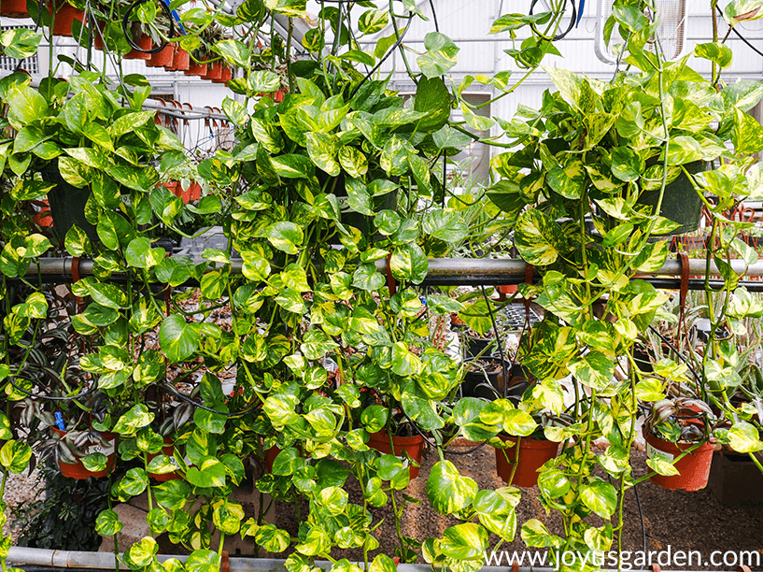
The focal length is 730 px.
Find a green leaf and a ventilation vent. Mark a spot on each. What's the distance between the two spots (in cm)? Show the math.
Green leaf: pixel (538, 237), depth ≈ 154.7 cm
Ventilation vent: pixel (665, 11), depth ≈ 370.4 cm
Gap in the image plane ≈ 170.5 cm
Depth gap = 370.4 − 154.7 = 215.7 cm
Total distance = √(gap in the image plane² + depth gap²) = √(170.5² + 215.7²) = 274.9 cm
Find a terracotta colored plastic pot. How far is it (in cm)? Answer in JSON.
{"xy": [685, 465], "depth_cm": 171.7}
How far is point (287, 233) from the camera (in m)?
1.474
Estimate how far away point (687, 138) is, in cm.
138.7
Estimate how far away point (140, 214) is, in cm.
158.8
